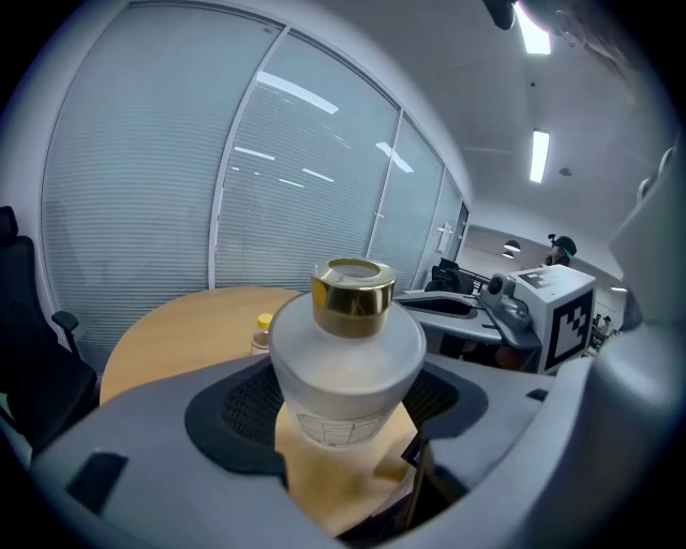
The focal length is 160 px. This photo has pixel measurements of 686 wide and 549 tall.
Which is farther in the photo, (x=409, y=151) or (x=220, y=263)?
(x=409, y=151)

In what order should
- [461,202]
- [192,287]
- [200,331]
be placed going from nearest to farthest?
[200,331] < [192,287] < [461,202]

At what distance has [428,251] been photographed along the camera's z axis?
2.101m

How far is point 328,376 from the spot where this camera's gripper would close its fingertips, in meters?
0.065

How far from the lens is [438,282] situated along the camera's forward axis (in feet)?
2.781

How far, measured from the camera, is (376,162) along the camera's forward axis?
1.079 m

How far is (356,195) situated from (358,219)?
17.4cm

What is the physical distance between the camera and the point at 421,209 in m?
1.658

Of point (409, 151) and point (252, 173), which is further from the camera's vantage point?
point (409, 151)

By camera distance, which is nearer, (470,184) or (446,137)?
(446,137)

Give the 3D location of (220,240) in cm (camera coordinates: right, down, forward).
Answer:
(-61.2, -17.1, 68.6)

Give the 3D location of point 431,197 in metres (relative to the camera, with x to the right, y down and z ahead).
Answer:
(1.072, -0.939, 1.715)

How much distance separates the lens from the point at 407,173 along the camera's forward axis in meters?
1.319

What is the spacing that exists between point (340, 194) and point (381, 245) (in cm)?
60.9

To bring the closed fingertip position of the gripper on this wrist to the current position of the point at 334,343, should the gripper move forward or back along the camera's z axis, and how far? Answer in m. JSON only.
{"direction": "back", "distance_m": 0.057}

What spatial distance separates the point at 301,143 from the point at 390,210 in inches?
35.61

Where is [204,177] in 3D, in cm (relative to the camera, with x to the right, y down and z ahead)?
(-63.2, -44.5, 53.5)

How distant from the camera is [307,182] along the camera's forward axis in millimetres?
850

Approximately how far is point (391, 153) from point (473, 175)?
9.364 feet

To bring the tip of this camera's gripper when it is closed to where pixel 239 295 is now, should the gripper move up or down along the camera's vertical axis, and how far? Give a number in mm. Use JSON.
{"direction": "down", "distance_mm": 48}

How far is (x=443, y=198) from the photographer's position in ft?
6.354

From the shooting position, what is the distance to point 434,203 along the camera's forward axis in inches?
70.94

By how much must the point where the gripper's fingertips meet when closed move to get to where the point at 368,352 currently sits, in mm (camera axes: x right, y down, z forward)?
(1, -26, -57)

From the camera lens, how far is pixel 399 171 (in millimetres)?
1244

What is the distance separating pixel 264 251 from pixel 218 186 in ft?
1.342

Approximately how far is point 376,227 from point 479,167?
3676 millimetres

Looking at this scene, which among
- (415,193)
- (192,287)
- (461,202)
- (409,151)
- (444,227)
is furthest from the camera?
(461,202)
